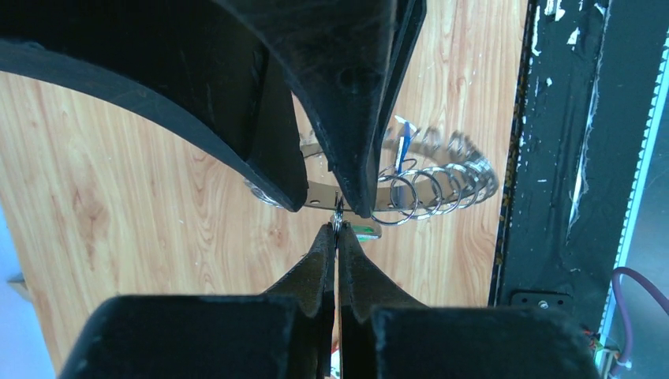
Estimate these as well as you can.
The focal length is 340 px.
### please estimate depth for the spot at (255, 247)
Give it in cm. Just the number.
46.0

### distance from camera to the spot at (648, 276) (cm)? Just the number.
38.7

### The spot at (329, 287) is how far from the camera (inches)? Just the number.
3.3

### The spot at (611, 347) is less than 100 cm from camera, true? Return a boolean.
True

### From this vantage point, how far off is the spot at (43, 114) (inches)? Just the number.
17.8

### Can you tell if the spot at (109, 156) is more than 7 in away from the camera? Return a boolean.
True

